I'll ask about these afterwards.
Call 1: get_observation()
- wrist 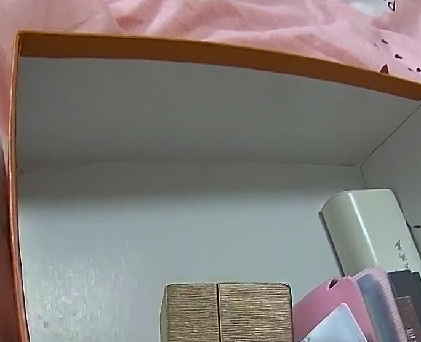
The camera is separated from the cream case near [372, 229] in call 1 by 33.7cm.
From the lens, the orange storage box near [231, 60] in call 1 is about 26.8cm away.
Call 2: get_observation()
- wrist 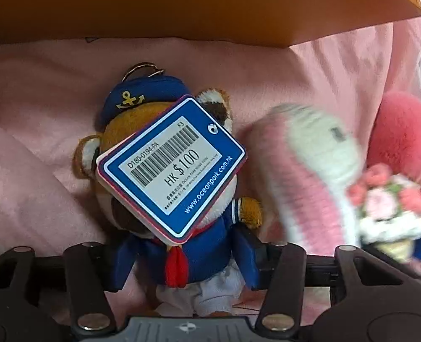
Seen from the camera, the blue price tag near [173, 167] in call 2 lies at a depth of 11.5cm.
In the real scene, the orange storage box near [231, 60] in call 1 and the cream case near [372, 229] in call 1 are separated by 17.1cm, point to point.
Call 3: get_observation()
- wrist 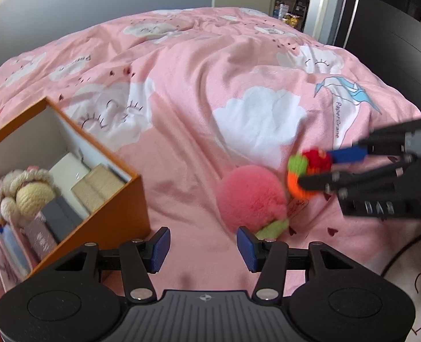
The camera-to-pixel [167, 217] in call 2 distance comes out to 10.6cm.
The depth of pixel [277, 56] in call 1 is 27.4cm.
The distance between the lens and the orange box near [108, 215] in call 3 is 15.9cm.
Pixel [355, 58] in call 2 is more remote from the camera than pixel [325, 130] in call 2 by 9.4cm.
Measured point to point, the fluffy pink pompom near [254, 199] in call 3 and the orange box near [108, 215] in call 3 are 14.6cm apart.
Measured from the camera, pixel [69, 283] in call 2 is 7.2cm away.
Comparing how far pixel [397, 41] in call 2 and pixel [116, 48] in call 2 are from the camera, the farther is pixel [397, 41] in call 2.
